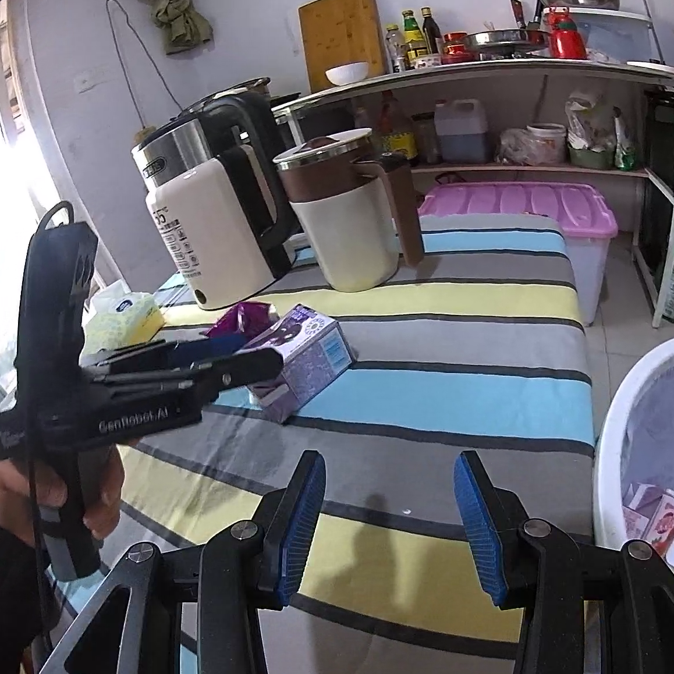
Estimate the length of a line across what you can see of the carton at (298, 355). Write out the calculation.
Actual size ≈ 7.1 cm
Edge pixels: (252, 394), (338, 324)
Apparent size = √((338 - 252)² + (394 - 324)²) = 111 px
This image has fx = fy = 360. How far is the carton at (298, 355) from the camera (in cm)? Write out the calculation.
Depth = focal length · actual size / apparent size = 360 · 7.1 / 111 = 23.0 cm
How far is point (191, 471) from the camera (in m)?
0.215
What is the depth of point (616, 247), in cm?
111.6
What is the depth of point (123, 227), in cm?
101.7
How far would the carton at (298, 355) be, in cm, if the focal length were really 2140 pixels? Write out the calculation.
Depth = focal length · actual size / apparent size = 2140 · 7.1 / 111 = 136.9 cm
